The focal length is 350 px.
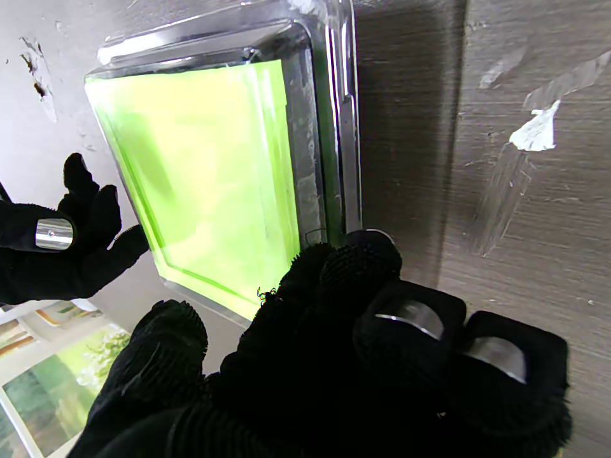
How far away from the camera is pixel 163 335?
0.333 ft

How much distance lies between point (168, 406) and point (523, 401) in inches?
3.24

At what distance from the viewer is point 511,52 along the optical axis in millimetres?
119

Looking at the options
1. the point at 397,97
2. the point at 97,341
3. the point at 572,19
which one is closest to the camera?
the point at 572,19

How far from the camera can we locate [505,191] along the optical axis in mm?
139

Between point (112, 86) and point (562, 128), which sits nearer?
point (562, 128)

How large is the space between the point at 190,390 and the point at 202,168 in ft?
0.379

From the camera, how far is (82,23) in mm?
246

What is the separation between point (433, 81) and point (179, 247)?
16.9cm

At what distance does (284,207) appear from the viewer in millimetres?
150

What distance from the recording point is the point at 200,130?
0.165m

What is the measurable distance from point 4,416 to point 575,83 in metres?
0.748

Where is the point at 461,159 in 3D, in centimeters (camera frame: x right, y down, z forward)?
(6.0, -2.7, 14.3)

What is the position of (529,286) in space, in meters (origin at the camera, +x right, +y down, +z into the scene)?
(0.090, 0.024, 0.150)

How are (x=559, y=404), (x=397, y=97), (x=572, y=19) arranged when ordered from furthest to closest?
(x=397, y=97), (x=572, y=19), (x=559, y=404)

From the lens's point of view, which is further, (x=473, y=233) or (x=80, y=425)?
(x=80, y=425)

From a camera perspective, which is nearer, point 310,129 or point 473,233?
point 310,129

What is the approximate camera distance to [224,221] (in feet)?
0.601

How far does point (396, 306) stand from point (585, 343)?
0.109 metres

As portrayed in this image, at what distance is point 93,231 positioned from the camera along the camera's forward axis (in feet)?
0.686

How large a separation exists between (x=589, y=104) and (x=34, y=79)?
45.2cm

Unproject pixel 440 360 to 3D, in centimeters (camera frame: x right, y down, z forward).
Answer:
(3.1, 3.1, 8.4)

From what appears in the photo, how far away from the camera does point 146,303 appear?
19.02 inches
